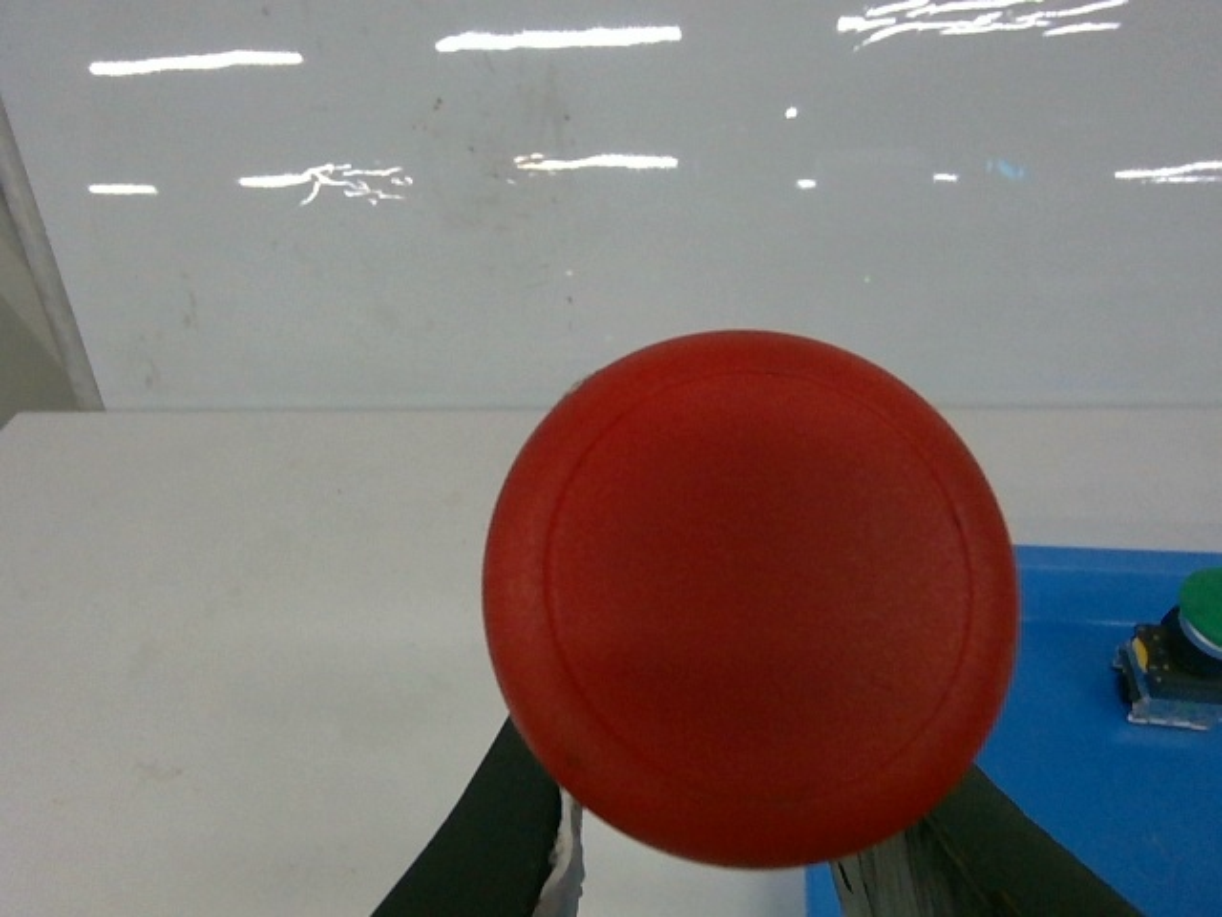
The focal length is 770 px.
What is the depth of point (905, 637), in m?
0.06
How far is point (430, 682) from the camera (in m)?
0.39
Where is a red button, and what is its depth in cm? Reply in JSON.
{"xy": [749, 598], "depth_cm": 6.1}
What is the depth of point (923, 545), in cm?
6.2
